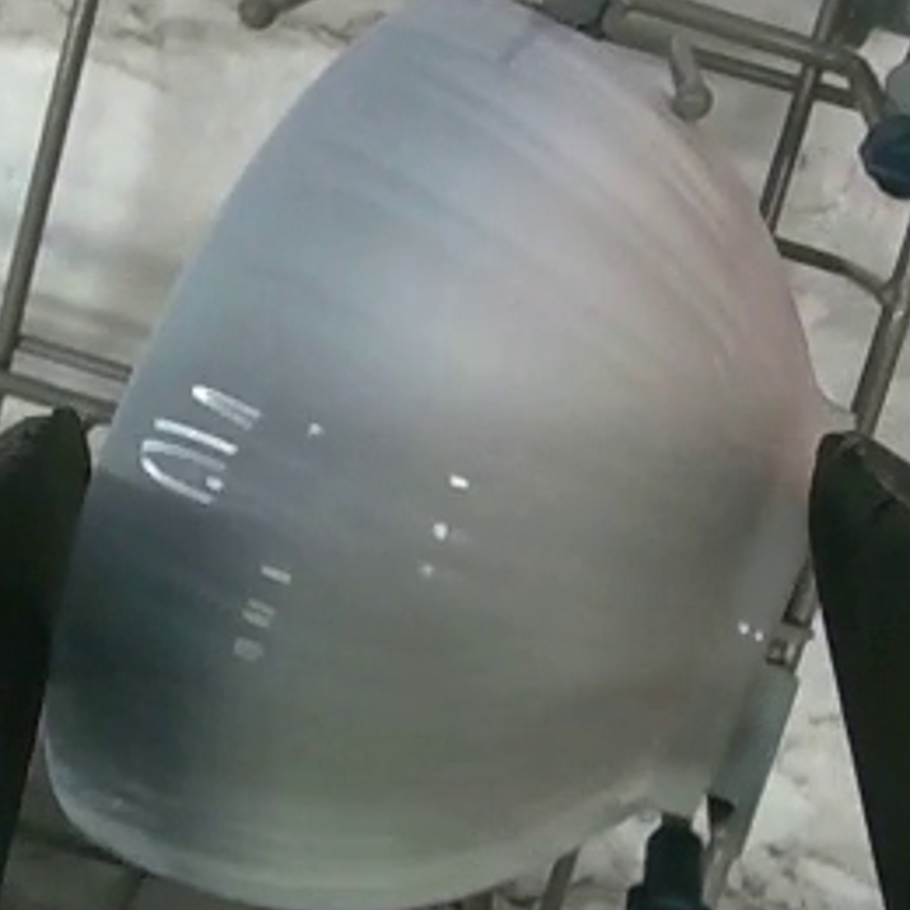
need width of the white bowl
Report lengths in cm.
7.7cm
